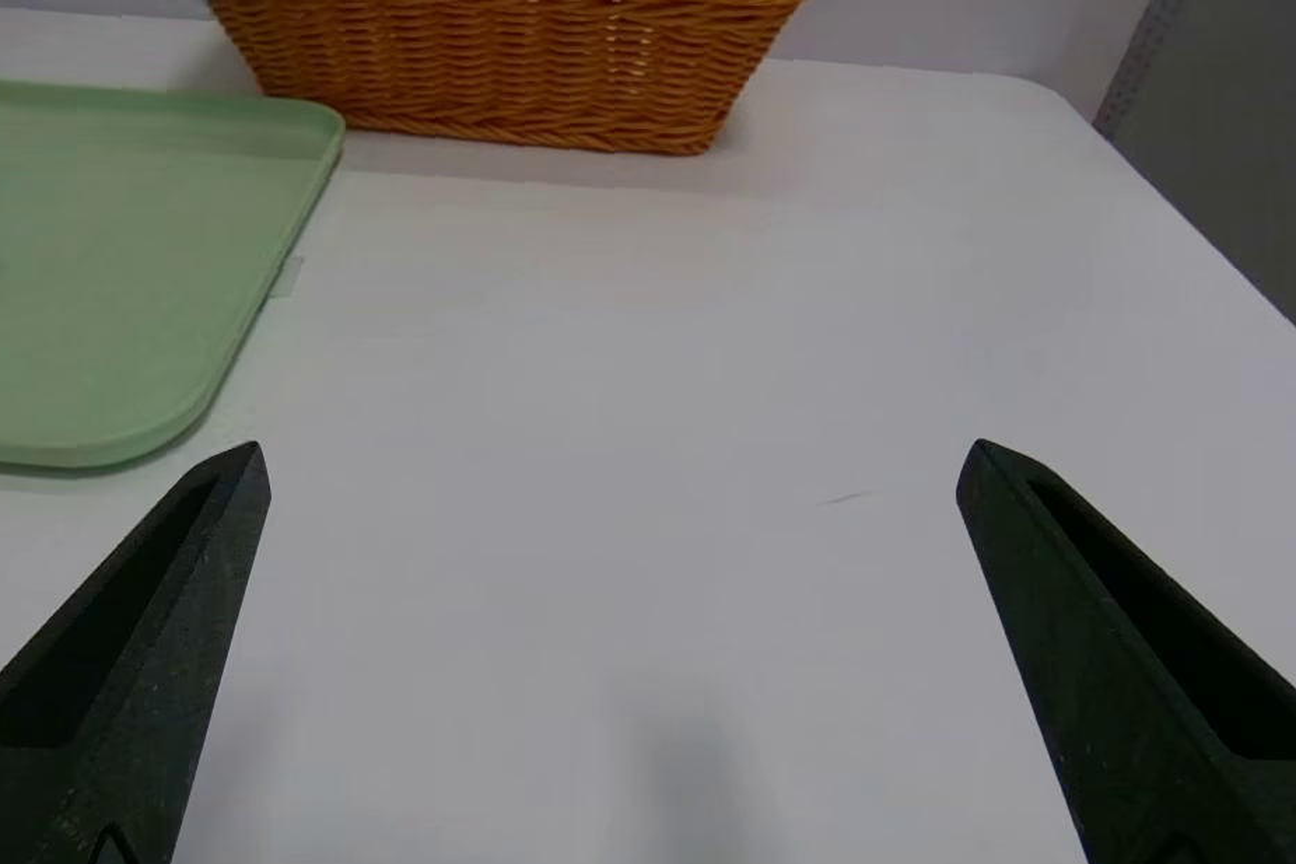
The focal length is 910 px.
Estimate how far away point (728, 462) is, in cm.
28.4
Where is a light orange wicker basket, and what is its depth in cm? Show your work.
Position in the image: (609, 74)
Opposite edges: (256, 77), (748, 77)
Span in the image = 748 - 256 = 492 px
Physical span ≈ 23.4 cm
Distance = focal length * physical span / span in the image = 910 * 23.4 / 492 = 43.3 cm
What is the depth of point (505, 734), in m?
0.21
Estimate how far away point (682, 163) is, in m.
0.45
